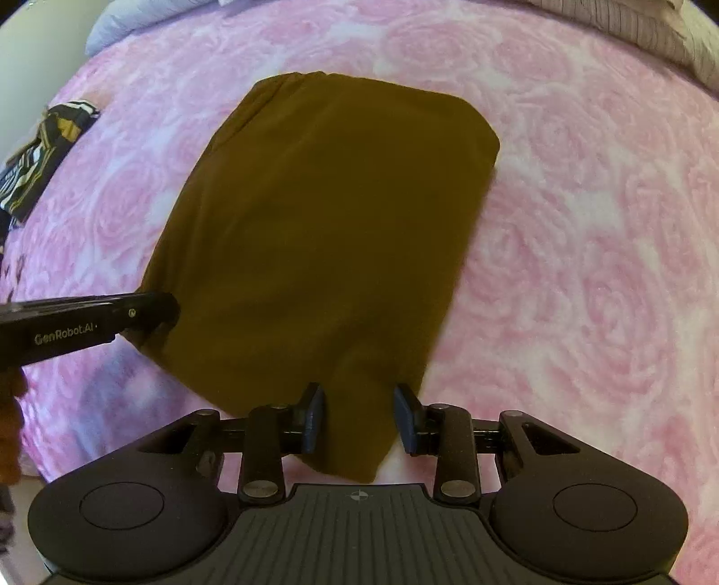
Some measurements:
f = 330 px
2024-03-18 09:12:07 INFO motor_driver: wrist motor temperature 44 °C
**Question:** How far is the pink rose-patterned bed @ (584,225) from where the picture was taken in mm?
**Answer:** 201 mm

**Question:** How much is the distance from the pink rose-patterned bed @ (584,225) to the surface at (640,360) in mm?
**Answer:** 105 mm

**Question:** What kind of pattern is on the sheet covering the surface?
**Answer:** It has a pattern of pink roses on a pale background.

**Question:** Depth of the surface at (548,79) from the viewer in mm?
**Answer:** 249 mm

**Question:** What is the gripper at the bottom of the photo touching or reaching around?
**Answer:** a brown piece of fabric

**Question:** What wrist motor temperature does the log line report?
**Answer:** 44 °C

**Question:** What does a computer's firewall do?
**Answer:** filters network traffic to block unwanted connections

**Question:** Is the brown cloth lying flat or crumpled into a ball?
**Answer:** It is lying mostly flat on the sheet.

